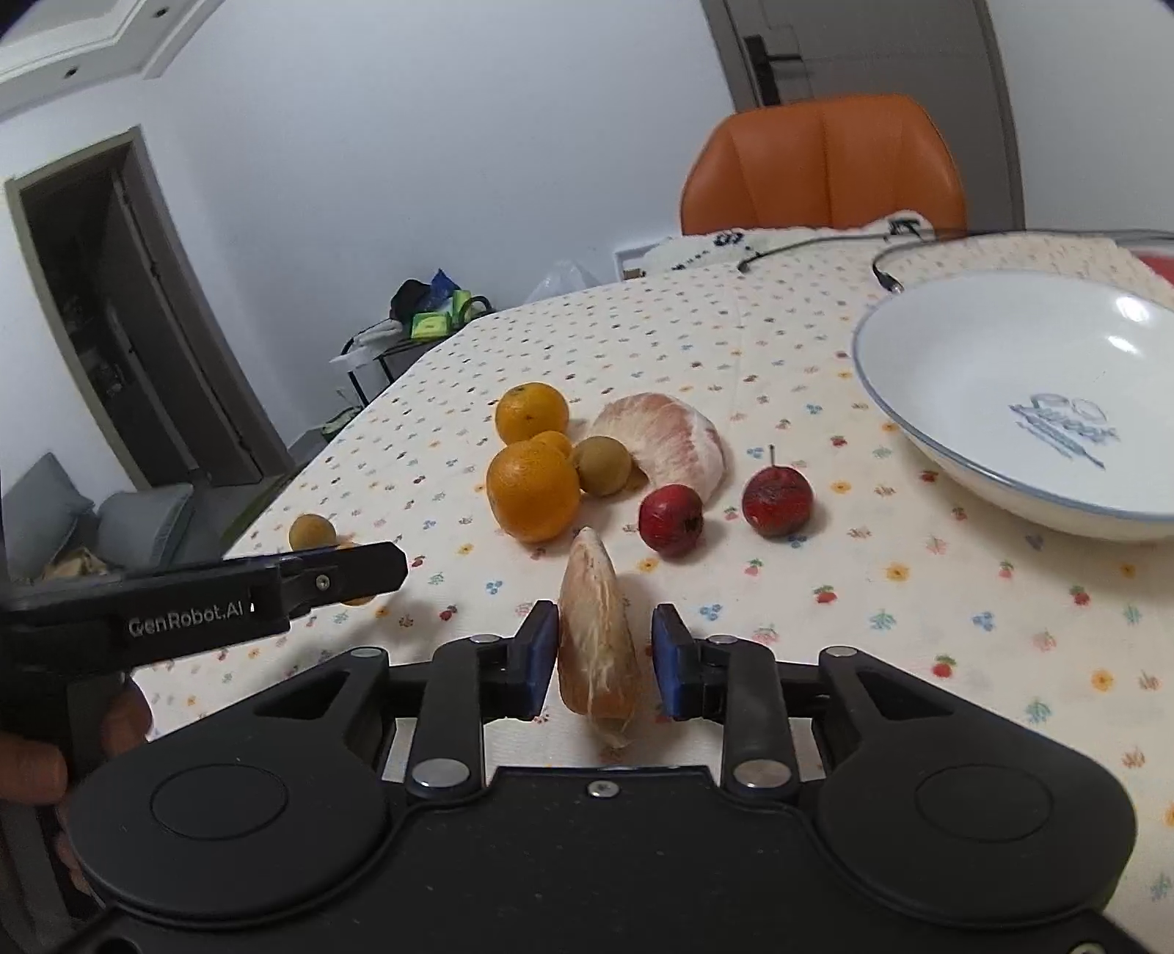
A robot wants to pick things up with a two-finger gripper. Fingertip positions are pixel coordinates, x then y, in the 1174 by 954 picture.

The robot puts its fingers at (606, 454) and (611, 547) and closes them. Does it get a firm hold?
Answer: No

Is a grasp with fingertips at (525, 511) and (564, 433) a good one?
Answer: No

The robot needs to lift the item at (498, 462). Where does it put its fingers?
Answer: [[467, 550], [616, 476]]

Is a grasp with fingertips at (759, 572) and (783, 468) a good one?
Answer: Yes

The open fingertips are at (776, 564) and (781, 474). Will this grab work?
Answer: Yes

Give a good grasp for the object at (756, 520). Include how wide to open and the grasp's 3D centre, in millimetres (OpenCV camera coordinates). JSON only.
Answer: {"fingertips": [[740, 490], [779, 556]], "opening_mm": 41, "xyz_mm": [56, 13, 194]}

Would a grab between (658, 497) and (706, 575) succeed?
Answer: Yes

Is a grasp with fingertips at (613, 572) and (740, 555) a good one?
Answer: No

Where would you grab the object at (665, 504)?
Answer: [[636, 567], [707, 503]]

